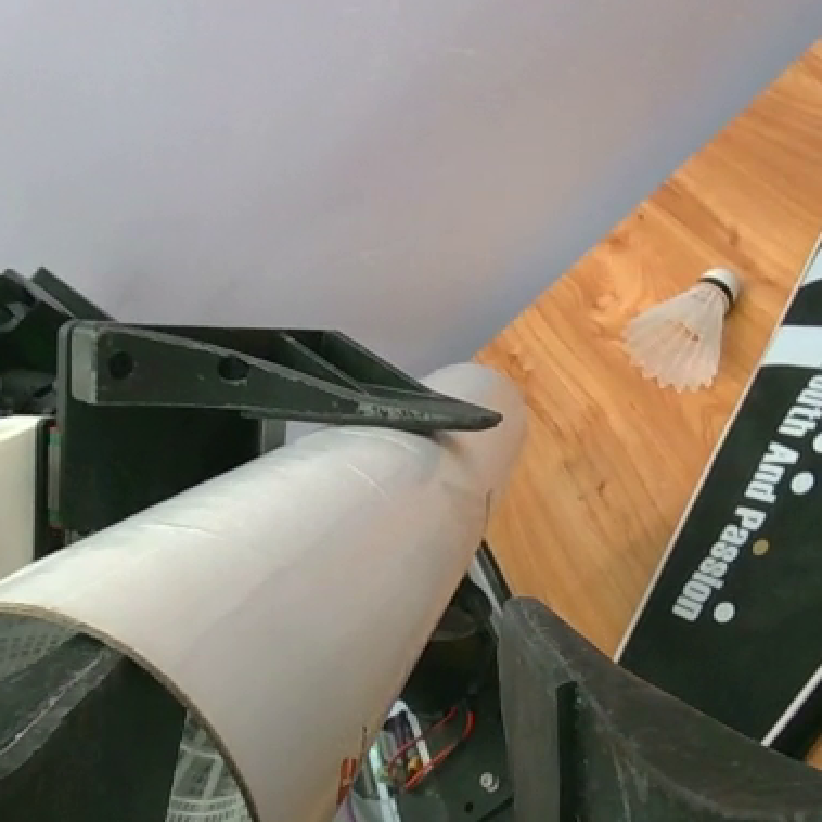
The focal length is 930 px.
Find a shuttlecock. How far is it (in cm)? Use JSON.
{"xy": [673, 335], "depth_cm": 56.8}
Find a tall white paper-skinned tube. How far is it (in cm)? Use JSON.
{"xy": [270, 586], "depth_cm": 15.0}
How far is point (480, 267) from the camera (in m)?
0.766
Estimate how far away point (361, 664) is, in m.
0.160
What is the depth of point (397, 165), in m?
0.702
